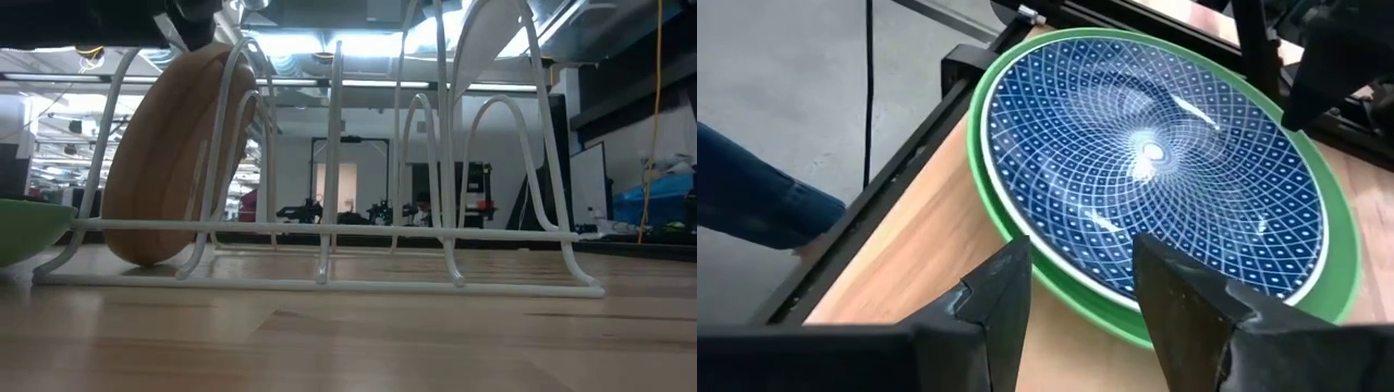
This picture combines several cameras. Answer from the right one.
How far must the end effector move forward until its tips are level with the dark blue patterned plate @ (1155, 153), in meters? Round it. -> 0.15 m
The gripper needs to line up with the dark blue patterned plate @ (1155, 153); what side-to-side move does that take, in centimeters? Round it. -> Right 7 cm
